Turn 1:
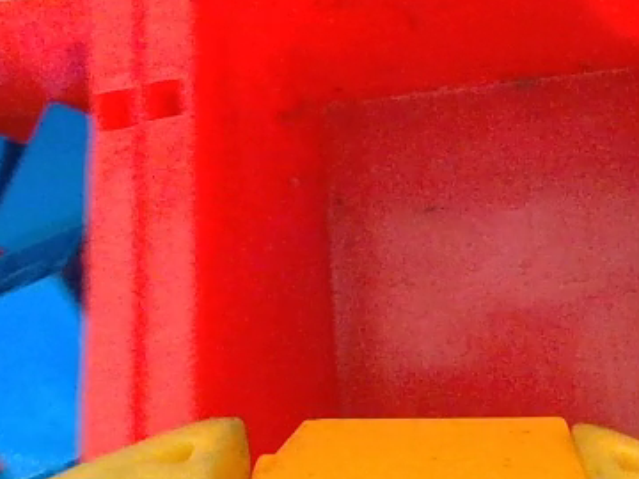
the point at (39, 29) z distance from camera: 0.146 metres.
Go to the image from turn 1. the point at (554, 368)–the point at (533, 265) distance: 0.026 metres.
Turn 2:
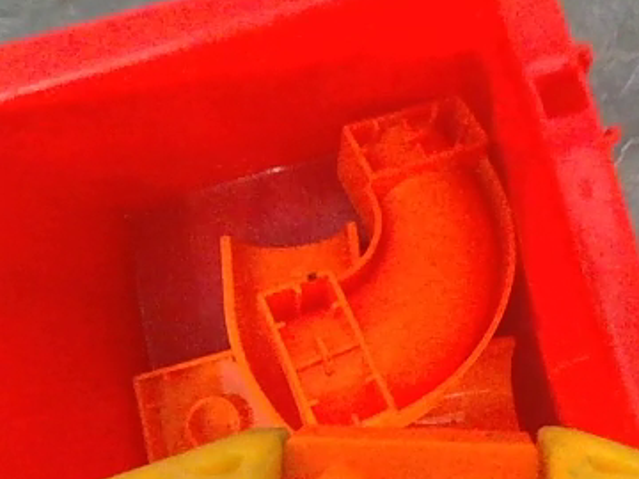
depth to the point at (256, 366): 0.155 metres.
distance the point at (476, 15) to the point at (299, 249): 0.076 metres.
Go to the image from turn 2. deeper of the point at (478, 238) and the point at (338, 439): The point at (478, 238).
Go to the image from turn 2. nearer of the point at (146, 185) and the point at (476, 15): The point at (476, 15).
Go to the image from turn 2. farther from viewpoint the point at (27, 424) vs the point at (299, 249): The point at (299, 249).
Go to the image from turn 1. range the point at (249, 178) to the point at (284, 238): 0.022 metres.
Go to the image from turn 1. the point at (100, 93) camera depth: 0.125 metres.
